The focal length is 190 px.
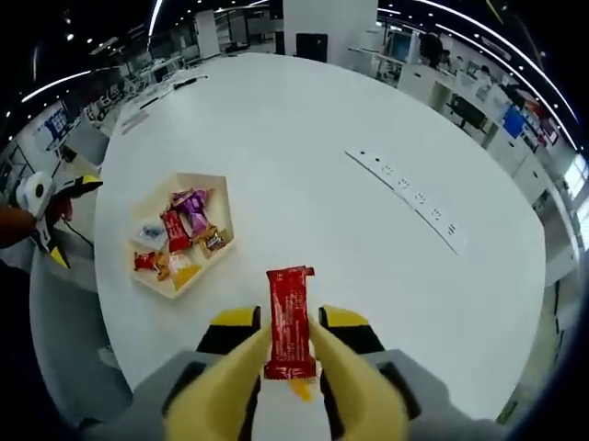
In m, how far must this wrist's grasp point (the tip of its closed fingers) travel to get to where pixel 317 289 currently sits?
0.110

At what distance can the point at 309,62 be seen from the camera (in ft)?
2.675

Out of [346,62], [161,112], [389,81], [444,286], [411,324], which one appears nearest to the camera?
[411,324]

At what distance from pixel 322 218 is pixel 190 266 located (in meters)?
0.198

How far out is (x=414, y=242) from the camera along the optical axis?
0.846 ft

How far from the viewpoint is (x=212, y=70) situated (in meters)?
0.878

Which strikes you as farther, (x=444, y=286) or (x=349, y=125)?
(x=349, y=125)

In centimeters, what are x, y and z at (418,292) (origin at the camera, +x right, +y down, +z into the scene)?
(17.8, 9.8, 21.8)

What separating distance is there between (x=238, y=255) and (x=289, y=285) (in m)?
0.141

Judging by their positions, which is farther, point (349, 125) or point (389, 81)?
point (389, 81)

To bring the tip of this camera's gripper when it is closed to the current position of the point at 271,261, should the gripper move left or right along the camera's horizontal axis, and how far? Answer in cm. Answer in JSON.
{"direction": "left", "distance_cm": 3.8}

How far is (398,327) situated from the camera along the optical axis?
197 millimetres

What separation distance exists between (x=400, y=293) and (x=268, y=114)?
1.629 ft

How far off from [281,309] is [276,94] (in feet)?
2.082

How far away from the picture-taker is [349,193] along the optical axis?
1.011ft

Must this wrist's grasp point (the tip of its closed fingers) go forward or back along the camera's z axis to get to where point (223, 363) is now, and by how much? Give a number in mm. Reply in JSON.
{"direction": "back", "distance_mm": 78}

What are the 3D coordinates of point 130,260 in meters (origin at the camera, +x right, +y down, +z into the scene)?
(-0.257, 0.060, 0.226)

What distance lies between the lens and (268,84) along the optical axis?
592 millimetres

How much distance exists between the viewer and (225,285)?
0.773ft

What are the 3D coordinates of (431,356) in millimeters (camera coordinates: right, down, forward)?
(193, 185, 165)

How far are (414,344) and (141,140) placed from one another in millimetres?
846

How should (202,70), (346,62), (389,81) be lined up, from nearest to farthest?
(202,70), (346,62), (389,81)

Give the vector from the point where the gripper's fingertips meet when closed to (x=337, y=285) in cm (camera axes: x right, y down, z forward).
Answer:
(4.7, 2.4, 10.6)

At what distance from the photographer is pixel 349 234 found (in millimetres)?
269

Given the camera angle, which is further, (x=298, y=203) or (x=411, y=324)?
(x=298, y=203)

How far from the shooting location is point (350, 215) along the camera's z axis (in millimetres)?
286

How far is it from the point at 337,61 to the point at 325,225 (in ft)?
9.350
